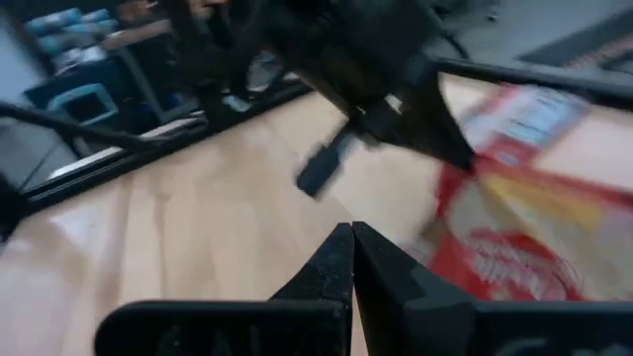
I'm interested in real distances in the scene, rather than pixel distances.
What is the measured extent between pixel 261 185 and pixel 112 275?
7.34 inches

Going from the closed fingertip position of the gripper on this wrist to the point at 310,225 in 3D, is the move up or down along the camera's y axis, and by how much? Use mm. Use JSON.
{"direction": "down", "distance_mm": 27}

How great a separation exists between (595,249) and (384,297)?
0.691ft

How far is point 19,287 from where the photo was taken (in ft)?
1.202

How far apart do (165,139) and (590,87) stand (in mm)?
612

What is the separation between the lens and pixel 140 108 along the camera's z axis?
2.320m

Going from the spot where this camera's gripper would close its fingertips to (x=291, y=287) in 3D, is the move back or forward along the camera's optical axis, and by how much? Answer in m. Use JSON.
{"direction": "back", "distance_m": 0.046}

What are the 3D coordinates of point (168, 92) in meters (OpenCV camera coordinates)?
(-1.129, -0.659, 2.416)

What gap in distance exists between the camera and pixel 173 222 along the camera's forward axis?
38.8 centimetres

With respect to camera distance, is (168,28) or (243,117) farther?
(243,117)

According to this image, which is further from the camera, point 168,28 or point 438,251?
point 168,28

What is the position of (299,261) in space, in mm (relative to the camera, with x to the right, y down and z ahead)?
(-17, 72, 283)

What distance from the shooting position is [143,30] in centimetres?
219.0

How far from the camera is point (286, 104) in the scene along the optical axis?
610 mm

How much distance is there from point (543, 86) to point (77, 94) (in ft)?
8.173

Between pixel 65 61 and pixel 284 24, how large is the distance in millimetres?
2695

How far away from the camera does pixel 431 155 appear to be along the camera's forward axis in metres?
0.234

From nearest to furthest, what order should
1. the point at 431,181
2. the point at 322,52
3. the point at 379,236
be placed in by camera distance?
the point at 379,236
the point at 322,52
the point at 431,181

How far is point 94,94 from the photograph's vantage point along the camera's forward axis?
6.877 ft

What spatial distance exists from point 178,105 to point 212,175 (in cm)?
231.6

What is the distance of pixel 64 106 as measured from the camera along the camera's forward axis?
2017 mm

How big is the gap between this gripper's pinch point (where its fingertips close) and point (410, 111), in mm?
133

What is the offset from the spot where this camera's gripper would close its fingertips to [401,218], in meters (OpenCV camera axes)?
(0.065, 0.016, 0.184)

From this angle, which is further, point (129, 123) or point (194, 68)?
point (129, 123)

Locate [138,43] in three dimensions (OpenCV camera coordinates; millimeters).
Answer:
(-1233, -941, 2192)

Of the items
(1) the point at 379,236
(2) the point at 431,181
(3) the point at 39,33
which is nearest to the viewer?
(1) the point at 379,236

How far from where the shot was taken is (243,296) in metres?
0.268
